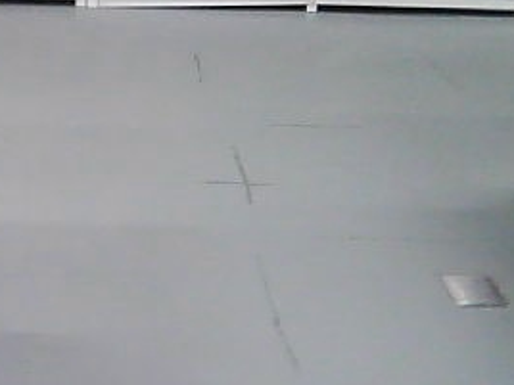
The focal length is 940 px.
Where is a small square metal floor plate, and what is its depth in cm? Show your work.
Position in the image: (474, 290)
Endpoints: (447, 291), (499, 291)
Size in the image = 499 - 447 = 52 px
Real size ≈ 11.9 cm
Distance = focal length × real size / size in the image = 940 × 11.9 / 52 = 215.1 cm
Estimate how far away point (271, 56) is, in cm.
338.9
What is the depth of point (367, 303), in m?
2.069
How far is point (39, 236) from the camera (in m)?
2.238
